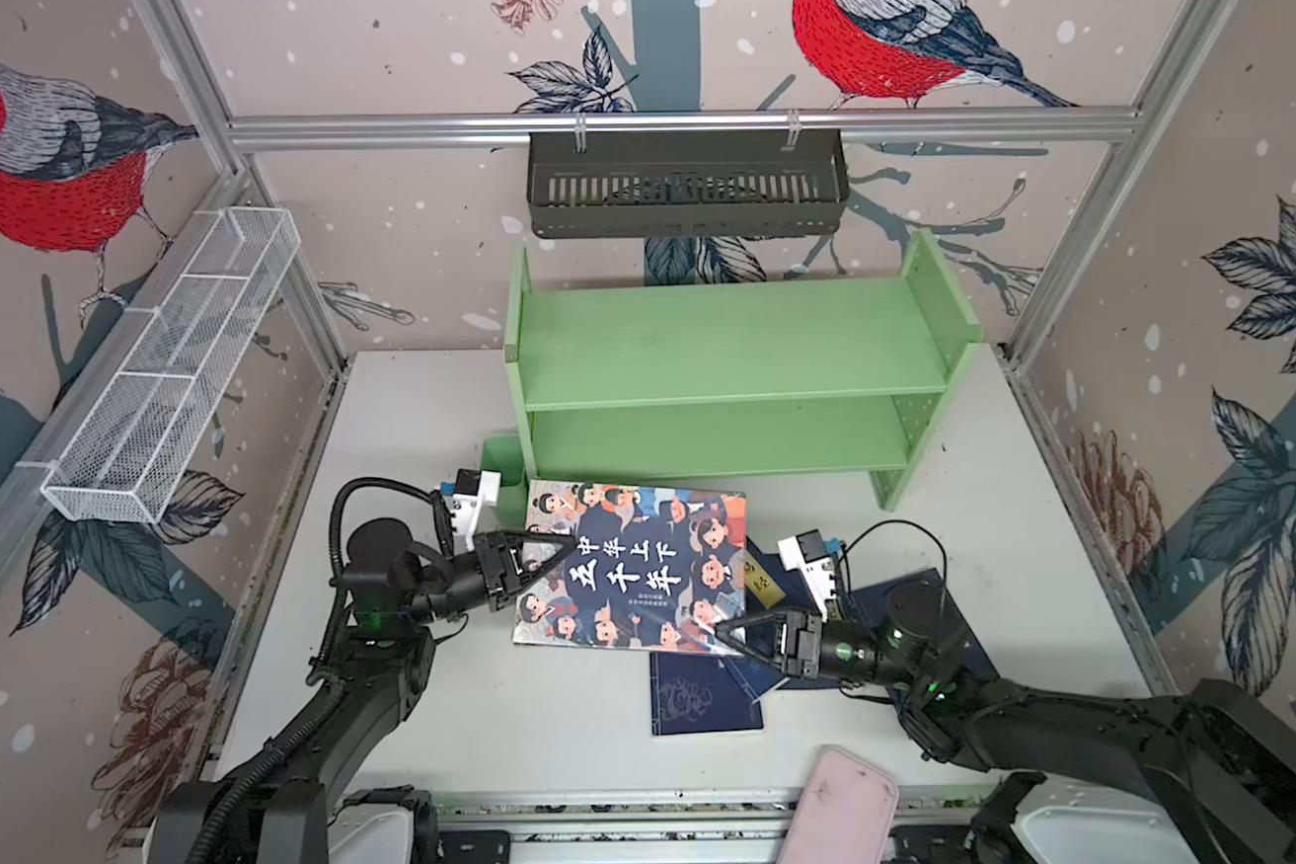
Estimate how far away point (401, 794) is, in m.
0.68
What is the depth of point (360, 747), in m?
0.55
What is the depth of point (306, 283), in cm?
114.4
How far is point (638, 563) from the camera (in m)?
0.75
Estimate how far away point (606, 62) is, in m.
0.91
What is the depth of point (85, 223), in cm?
74.0
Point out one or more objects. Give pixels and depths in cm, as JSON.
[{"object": "white wire mesh basket", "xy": [131, 449], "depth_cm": 71.5}, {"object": "black hanging basket", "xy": [582, 185], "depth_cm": 95.0}, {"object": "green wooden shelf", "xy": [743, 378], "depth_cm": 81.7}]
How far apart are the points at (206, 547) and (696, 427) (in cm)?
66.0
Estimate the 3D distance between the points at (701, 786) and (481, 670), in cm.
29.7
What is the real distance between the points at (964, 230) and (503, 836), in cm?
102.3
